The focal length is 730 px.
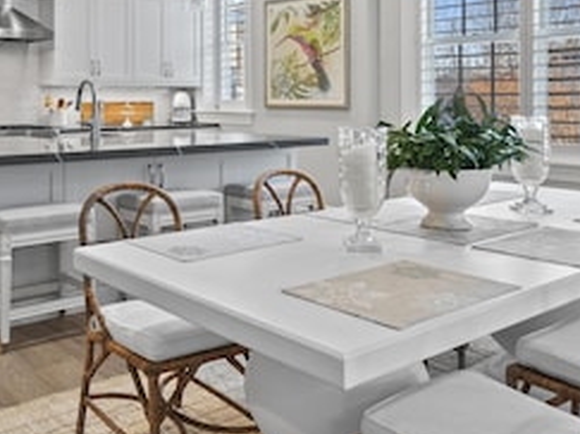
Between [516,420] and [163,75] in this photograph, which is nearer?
[516,420]

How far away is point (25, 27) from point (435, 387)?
5.33 meters

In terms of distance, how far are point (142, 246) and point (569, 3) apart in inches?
152

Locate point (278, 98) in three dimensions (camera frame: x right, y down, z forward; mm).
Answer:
(-127, -1110, 6719)

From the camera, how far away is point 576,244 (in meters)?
2.16

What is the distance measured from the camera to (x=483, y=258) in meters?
1.99

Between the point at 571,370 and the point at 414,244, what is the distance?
48 centimetres

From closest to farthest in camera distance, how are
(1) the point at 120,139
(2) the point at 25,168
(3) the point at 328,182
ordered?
1. (2) the point at 25,168
2. (1) the point at 120,139
3. (3) the point at 328,182

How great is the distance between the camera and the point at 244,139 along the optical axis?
427 centimetres

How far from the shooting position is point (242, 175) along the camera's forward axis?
4.40 meters

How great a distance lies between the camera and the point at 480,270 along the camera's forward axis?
1.86 m

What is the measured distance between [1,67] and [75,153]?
11.6 ft

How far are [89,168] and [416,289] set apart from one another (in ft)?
8.06

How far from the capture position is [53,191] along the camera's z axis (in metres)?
3.58

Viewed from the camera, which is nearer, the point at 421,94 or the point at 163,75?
the point at 421,94

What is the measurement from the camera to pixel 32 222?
3.19 metres

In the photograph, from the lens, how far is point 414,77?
18.6 feet

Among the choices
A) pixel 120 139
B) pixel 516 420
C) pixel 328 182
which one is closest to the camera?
pixel 516 420

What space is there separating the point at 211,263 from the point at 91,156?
1.77 m

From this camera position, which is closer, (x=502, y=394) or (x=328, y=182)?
(x=502, y=394)

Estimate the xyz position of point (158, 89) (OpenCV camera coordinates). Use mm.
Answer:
(-1394, -1351, 7469)

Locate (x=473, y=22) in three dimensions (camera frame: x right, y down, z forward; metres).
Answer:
(1.29, -1.41, 5.29)

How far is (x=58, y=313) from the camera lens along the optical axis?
3.72 metres
